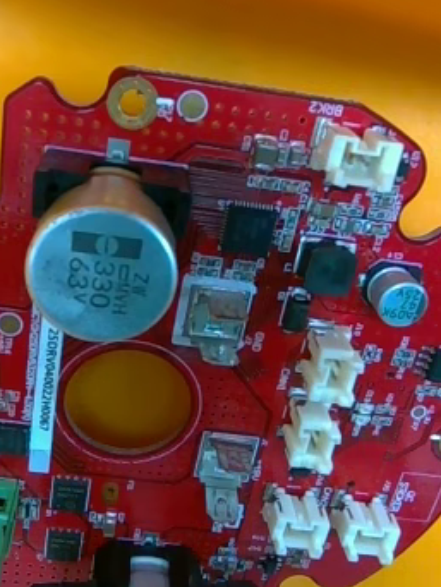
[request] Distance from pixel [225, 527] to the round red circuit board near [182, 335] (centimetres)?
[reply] 3.3 centimetres
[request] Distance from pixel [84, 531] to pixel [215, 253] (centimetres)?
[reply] 4.7 centimetres
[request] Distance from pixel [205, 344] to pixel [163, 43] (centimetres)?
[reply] 4.2 centimetres
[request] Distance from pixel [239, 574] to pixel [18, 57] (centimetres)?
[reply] 8.6 centimetres
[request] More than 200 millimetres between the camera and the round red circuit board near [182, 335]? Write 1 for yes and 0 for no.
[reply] 0
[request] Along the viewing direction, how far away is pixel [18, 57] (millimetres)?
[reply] 86 millimetres
